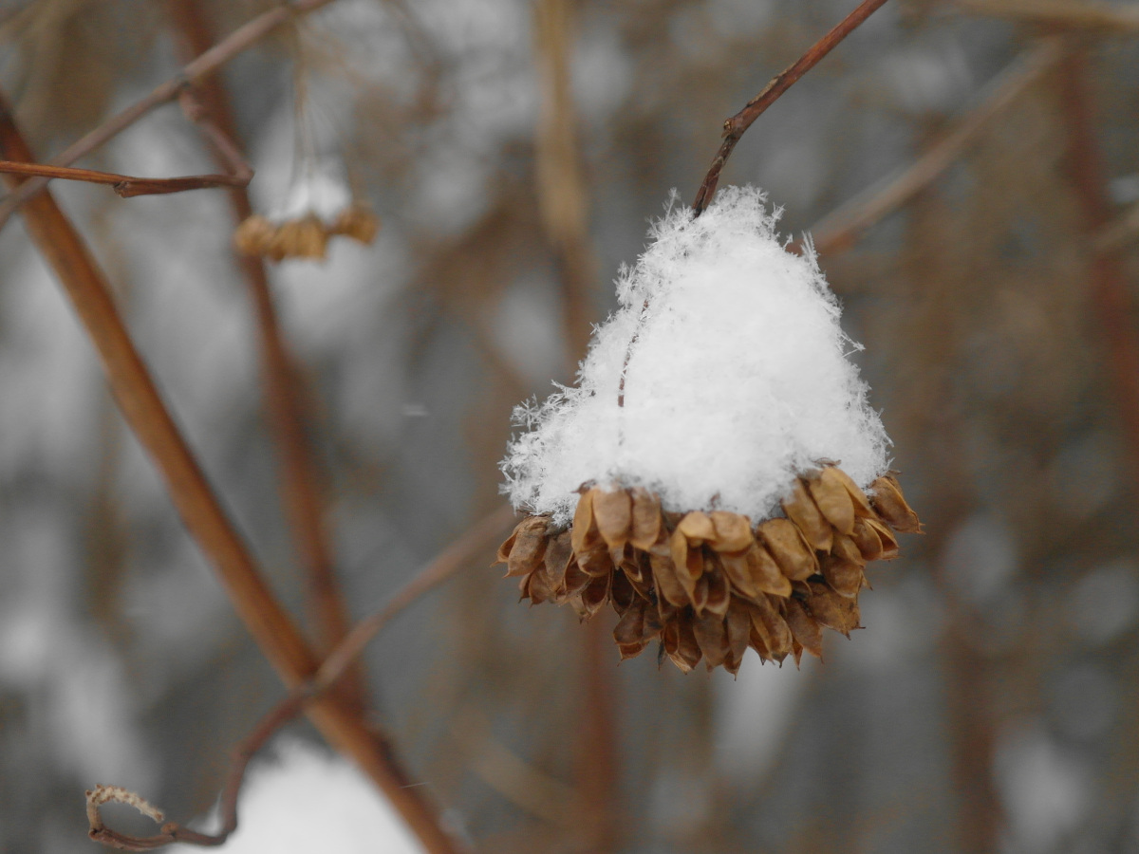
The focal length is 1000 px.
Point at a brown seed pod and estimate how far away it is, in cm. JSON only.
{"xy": [713, 567], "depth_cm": 10.1}
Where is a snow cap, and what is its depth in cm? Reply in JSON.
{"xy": [705, 379], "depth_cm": 10.5}
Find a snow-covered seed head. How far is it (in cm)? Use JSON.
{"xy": [710, 456], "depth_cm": 10.2}
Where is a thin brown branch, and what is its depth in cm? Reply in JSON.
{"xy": [11, 166], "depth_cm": 10.3}
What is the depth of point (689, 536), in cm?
9.8
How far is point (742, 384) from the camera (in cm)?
10.4
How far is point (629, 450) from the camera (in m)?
0.103
